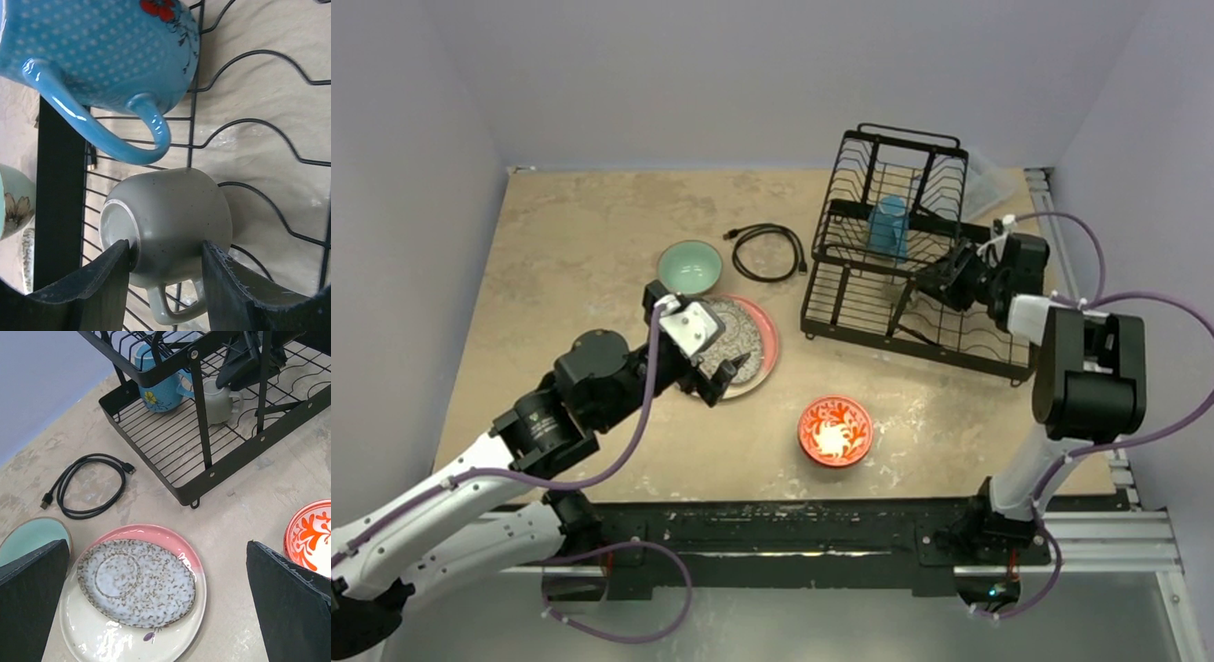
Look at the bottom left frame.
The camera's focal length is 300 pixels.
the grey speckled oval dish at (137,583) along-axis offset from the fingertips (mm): 106
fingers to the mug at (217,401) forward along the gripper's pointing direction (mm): 360
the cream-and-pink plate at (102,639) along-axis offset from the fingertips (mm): 41
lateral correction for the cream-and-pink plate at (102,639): left
